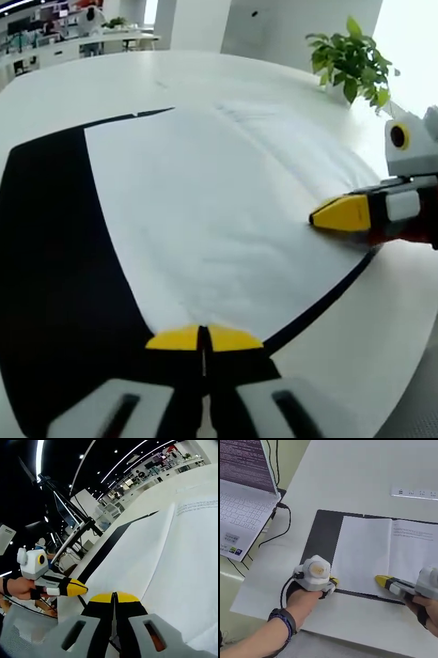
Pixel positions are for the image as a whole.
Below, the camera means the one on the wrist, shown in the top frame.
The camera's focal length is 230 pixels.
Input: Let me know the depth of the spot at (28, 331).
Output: 8.7 cm
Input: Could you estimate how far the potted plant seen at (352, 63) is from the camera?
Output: 57.0 cm
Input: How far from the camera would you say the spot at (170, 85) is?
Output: 39.4 cm
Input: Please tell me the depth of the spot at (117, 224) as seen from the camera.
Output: 15.4 cm
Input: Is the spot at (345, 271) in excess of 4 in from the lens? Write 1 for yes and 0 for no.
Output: 1
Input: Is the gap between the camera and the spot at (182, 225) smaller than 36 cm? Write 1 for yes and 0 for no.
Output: 1
